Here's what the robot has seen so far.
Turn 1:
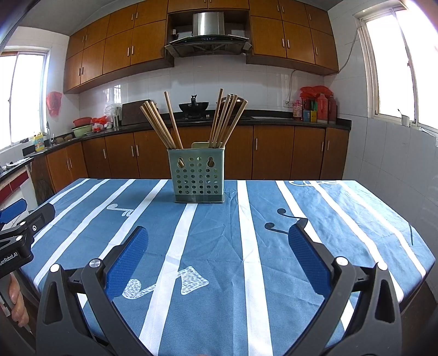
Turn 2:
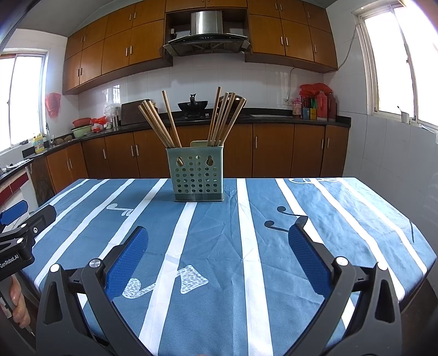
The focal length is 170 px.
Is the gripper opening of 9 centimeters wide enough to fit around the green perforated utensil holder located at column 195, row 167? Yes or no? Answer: No.
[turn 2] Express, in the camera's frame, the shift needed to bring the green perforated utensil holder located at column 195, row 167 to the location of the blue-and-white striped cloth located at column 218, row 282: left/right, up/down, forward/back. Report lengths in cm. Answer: right by 5.4; down by 17.7; back by 18.1
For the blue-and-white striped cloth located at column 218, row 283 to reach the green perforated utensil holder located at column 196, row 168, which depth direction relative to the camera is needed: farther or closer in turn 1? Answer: farther
